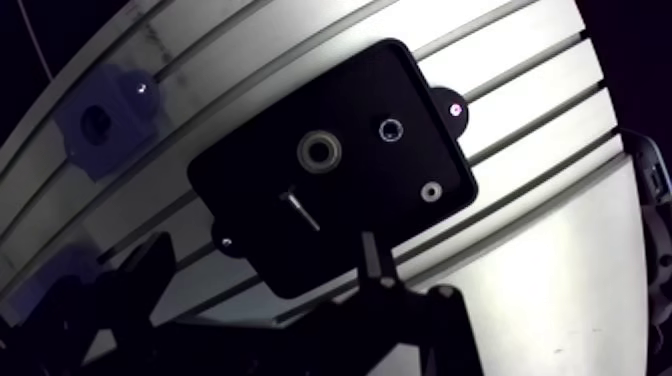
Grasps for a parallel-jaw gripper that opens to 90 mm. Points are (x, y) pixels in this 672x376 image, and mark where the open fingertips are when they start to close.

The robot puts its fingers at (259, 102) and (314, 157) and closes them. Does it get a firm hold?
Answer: No

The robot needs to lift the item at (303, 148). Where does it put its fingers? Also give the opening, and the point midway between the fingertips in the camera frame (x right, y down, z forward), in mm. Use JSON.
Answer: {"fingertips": [[287, 141], [353, 158]], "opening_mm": 54, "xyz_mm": [-9, -38, 299]}

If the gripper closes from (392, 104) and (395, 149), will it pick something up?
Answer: Yes

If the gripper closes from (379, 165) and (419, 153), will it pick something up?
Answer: No

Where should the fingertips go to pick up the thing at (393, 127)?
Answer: [[368, 142], [409, 113]]

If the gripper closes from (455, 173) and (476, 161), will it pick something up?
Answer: No

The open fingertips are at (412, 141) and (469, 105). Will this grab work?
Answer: Yes

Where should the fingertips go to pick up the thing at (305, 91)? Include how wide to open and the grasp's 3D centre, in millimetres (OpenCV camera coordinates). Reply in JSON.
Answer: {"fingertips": [[411, 113], [450, 97]], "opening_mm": 34, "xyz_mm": [77, -72, 284]}

